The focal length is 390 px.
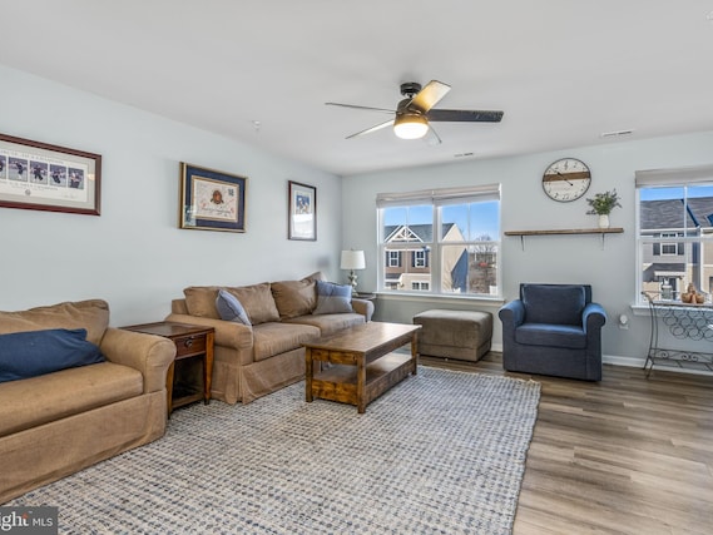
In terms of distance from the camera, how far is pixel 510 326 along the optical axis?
3878 mm

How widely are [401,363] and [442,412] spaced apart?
77cm

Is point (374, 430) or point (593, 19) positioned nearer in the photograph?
point (593, 19)

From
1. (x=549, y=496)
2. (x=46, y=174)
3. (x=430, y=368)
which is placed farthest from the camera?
(x=430, y=368)

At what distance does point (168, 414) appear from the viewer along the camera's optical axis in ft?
9.49

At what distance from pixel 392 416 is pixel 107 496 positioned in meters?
1.74

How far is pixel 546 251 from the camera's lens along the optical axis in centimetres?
457

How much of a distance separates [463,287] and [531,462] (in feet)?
10.3

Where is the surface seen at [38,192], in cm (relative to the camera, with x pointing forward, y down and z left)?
(285, -53, 224)

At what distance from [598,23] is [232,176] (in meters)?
3.42

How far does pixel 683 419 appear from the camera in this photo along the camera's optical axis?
9.04ft

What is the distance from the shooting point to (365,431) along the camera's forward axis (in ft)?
8.60

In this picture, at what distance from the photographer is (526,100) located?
305 centimetres

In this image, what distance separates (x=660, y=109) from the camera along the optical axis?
3187 mm

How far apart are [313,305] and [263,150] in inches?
75.7

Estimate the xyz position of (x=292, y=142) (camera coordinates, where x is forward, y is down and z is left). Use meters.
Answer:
(4.29, -1.37, 0.69)

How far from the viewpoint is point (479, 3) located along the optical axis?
1897mm

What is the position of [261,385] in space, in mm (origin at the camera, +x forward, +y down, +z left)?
(3282, 984, 788)

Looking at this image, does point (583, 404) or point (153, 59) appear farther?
point (583, 404)

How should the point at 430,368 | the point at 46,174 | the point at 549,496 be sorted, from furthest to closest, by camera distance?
the point at 430,368 > the point at 46,174 > the point at 549,496

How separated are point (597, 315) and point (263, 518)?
10.6 feet

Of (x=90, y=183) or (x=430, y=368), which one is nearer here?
(x=90, y=183)

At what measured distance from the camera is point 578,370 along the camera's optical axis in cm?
360
